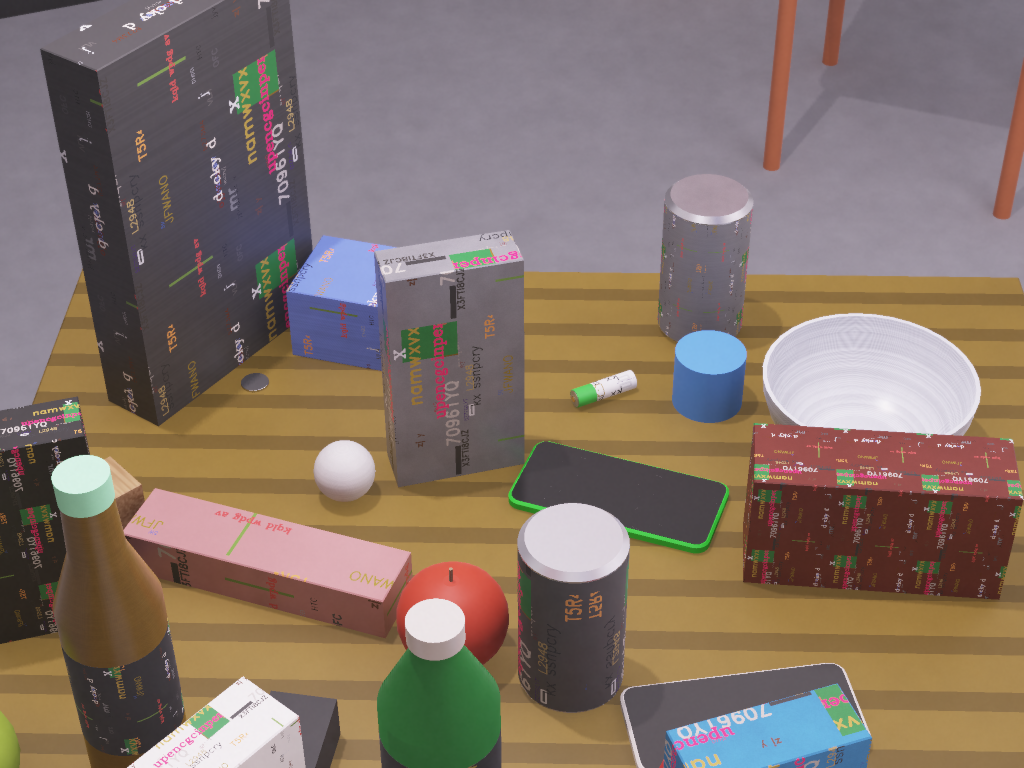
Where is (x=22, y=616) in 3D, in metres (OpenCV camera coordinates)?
(-0.312, 0.148, 1.130)

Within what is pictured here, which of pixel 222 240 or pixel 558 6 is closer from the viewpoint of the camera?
pixel 222 240

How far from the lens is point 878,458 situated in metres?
1.137

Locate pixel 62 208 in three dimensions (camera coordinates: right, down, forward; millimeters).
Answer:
(-725, -283, 2858)

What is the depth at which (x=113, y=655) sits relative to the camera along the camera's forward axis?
3.169ft

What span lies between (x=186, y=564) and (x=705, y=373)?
15.42 inches

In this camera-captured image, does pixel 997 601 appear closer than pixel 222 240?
Yes

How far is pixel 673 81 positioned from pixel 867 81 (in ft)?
1.133

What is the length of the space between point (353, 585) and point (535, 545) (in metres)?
0.154

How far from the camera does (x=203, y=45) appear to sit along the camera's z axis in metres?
1.192

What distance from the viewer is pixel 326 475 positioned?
121.6 cm

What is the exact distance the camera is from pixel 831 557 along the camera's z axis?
3.791ft

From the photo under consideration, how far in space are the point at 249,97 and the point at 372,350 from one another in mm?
215

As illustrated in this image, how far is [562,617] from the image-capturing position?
1035 mm

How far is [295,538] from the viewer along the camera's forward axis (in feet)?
3.818

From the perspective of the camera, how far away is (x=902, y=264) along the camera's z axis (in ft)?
8.937
